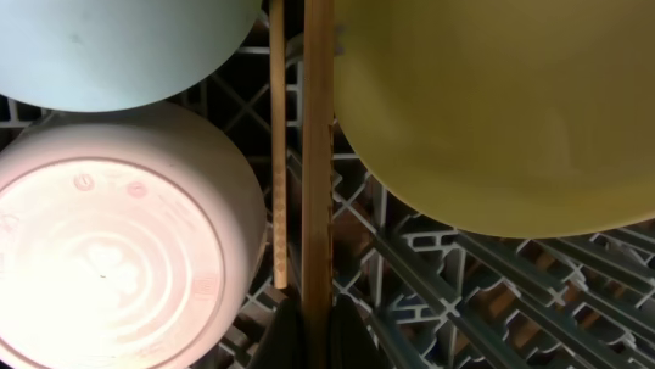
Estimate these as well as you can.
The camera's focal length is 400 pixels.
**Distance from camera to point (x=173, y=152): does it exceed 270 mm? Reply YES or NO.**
NO

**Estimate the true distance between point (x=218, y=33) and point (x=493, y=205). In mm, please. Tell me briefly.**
roughly 103 mm

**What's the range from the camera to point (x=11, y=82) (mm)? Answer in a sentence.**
I'd estimate 113 mm.

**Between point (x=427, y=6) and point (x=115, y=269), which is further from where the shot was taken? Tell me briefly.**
Point (x=427, y=6), I'd say.

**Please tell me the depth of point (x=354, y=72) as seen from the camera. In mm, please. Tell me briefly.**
Estimated at 178 mm.

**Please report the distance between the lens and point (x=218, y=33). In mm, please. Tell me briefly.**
Somewhere near 128 mm.

